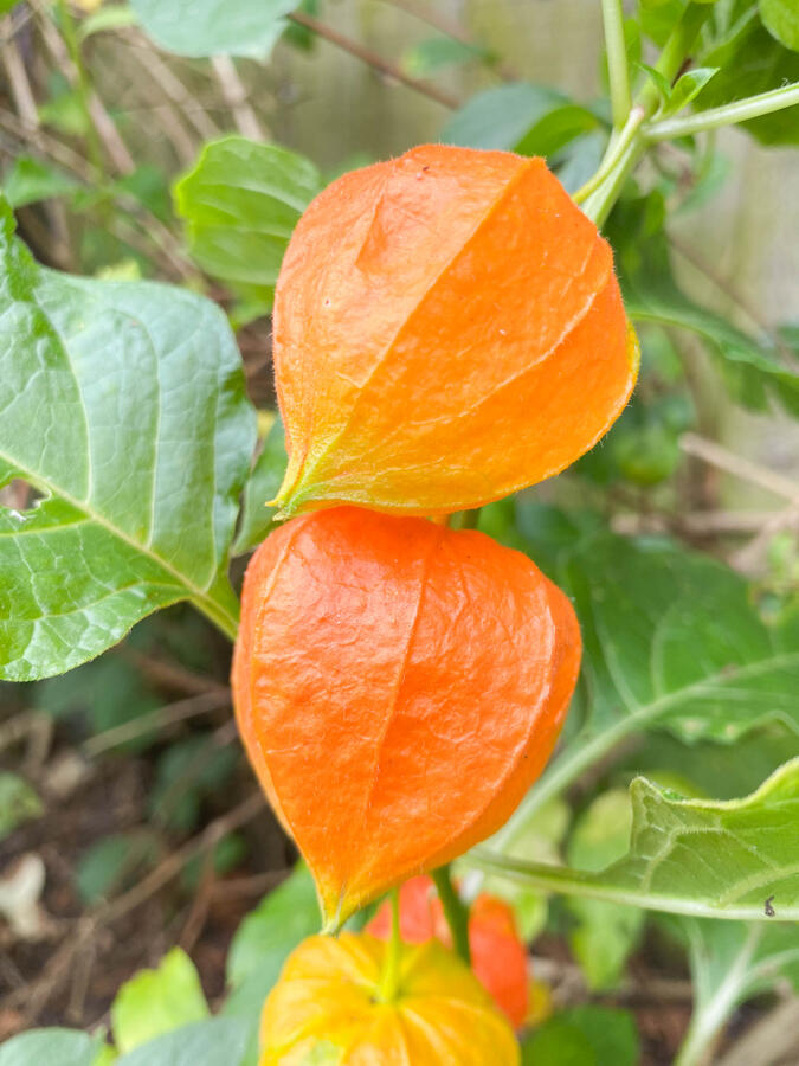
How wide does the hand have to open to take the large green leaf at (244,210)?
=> Probably around 2.4 centimeters.
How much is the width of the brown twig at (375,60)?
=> Approximately 0.3 centimeters.
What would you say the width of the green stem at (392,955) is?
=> 0.2 centimeters or so.
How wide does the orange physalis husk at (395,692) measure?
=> I'd put it at 4.8 centimeters.
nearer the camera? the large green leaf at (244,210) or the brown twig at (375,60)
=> The large green leaf.
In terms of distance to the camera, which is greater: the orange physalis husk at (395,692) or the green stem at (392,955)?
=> The green stem sits farther back.
